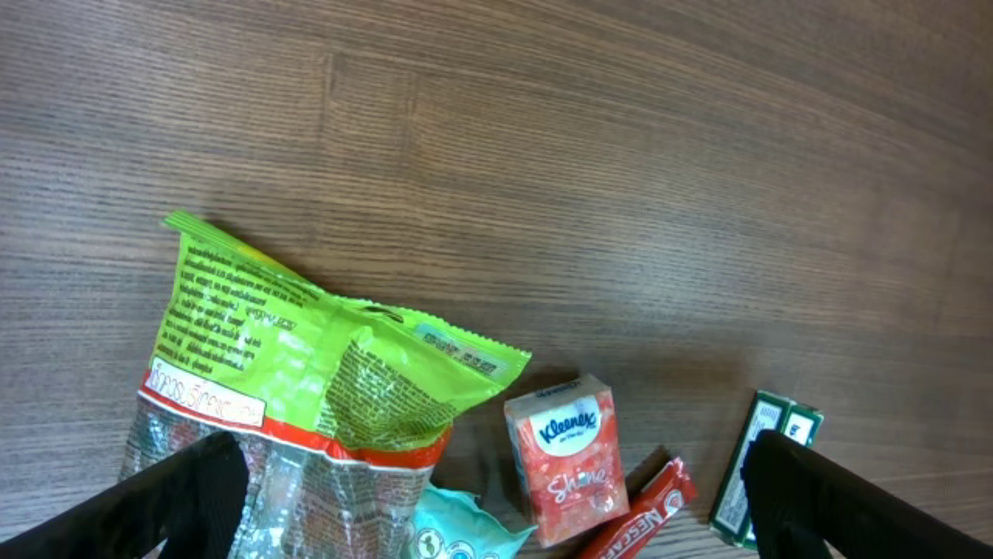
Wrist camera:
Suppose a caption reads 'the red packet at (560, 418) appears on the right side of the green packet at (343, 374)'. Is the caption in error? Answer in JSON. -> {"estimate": "no"}
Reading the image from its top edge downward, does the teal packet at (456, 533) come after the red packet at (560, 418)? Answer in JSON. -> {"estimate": "yes"}
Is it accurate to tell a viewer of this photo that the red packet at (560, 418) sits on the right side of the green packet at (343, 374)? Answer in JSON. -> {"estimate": "yes"}
